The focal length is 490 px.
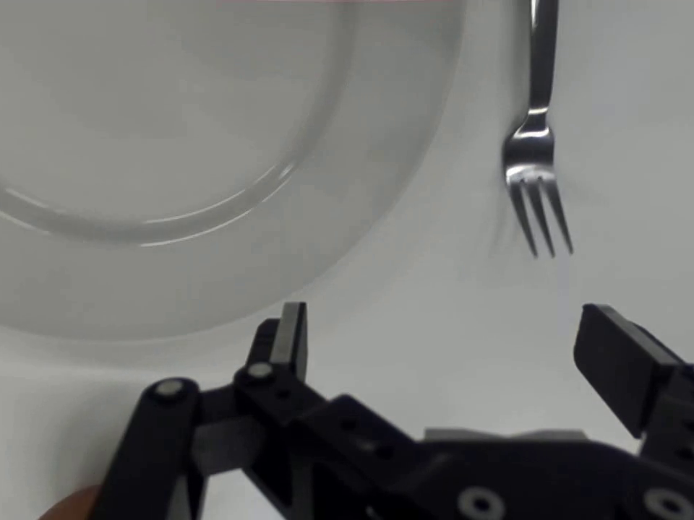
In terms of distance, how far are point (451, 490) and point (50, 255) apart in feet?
0.610

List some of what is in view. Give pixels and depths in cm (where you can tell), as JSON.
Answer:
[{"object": "apple", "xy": [69, 504]}, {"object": "fork", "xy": [531, 144], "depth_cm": 22.5}]

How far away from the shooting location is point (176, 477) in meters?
0.081

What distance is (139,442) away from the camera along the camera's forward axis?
0.296ft

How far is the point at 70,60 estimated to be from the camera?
18.5 centimetres

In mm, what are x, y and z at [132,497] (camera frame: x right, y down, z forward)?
(-33, 37, 77)

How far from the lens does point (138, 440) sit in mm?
91

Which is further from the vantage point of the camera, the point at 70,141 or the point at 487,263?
the point at 487,263

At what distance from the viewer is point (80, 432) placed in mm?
232

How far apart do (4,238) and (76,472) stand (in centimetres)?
12.0

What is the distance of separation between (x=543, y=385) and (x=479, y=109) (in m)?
0.148

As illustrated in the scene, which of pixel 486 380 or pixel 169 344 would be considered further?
pixel 486 380

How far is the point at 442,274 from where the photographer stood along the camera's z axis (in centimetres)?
23.8

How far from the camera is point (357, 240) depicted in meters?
0.203

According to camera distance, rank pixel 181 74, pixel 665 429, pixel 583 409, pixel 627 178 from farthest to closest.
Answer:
pixel 583 409
pixel 627 178
pixel 181 74
pixel 665 429

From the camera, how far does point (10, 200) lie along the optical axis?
0.635ft

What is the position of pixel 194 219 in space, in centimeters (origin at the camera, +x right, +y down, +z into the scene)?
(-6.4, -1.7, 20.6)

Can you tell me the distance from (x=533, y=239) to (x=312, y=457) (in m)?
0.182
